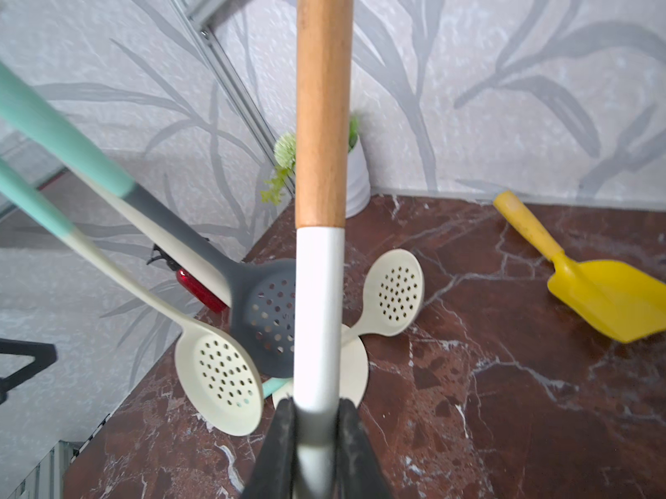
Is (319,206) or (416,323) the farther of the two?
(416,323)

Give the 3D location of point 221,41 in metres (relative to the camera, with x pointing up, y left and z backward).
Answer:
(0.397, 0.230, -0.561)

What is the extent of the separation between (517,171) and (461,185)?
3.28 inches

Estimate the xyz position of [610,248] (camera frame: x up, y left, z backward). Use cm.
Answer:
(0.1, -29.6, -32.4)

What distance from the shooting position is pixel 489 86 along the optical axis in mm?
367

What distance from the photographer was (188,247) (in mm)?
214

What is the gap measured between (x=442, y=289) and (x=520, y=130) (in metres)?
0.217

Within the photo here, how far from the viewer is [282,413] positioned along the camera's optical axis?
0.270ft

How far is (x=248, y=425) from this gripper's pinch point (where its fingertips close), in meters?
0.195

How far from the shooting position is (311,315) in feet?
0.281

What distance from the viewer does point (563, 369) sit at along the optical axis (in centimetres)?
27.3

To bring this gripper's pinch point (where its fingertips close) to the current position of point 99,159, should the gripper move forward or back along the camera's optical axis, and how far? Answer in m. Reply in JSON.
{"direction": "forward", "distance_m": 0.061}

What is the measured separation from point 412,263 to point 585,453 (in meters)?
0.206

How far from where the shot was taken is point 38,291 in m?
0.454

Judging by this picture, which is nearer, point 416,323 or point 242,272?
point 242,272

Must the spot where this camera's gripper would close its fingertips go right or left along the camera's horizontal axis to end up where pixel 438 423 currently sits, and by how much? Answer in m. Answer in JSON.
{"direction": "right", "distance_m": 0.109}

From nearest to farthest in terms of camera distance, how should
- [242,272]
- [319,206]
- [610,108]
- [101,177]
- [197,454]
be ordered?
1. [319,206]
2. [101,177]
3. [242,272]
4. [610,108]
5. [197,454]

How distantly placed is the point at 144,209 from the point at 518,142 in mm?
443

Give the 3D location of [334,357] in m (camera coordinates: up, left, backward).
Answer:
(-0.031, 0.000, -0.087)

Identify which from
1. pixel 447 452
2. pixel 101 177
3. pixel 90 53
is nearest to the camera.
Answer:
pixel 101 177

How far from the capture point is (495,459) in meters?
0.252

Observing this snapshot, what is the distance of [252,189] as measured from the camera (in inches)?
28.09

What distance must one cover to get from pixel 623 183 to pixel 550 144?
0.088 m

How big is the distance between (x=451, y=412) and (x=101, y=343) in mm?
637

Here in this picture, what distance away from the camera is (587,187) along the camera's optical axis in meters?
0.384

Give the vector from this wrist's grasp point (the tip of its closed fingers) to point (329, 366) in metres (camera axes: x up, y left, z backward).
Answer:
(0.017, -0.005, 0.008)
